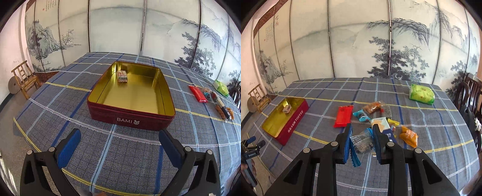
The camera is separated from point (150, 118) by 15.8 cm.
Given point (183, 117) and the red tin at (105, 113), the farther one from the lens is point (183, 117).
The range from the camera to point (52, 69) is 111.1 cm.
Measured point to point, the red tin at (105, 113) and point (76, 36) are 99.9 cm apart.
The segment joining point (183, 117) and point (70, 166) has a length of 28.5 cm.
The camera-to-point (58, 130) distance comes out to 16.8 cm.
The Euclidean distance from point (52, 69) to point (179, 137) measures 164.8 cm.
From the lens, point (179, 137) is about 16.8 cm away.
